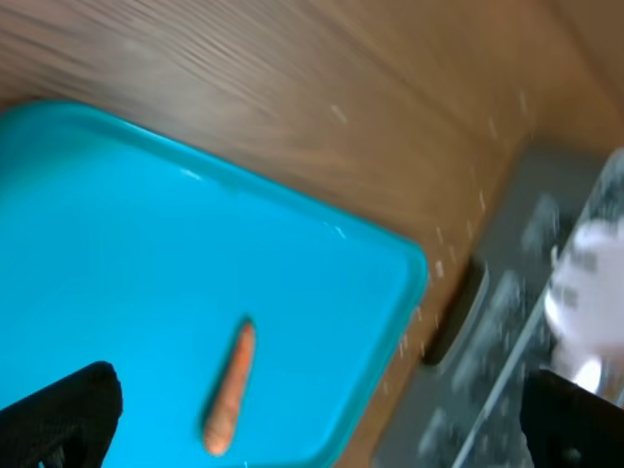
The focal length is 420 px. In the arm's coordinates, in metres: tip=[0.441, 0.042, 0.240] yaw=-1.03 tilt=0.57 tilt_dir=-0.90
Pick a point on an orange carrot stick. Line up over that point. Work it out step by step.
Orange carrot stick: pixel (221, 421)
Where the gripper would land: (127, 169)
Offset right in the picture ≈ 0.040 m
Offset up in the picture ≈ -0.229 m
Picture right, in the arm's axes = (cos(yaw), sin(yaw)) = (cos(-1.03), sin(-1.03)) = (0.515, -0.857)
Picture up, in the arm's axes = (-sin(yaw), cos(yaw)) = (0.857, 0.515)
Move = offset right × picture right + offset up × picture up = 0.040 × (0.515, -0.857) + (-0.229) × (0.857, 0.515) = (-0.176, -0.152) m
New position = tip + move = (0.441, 0.042) + (-0.176, -0.152) = (0.265, -0.110) m
Distance to move = √((-0.176)² + (-0.152)²) = 0.233 m
Lined up before the move (within 0.02 m)? 0.233 ≥ 0.02, so no
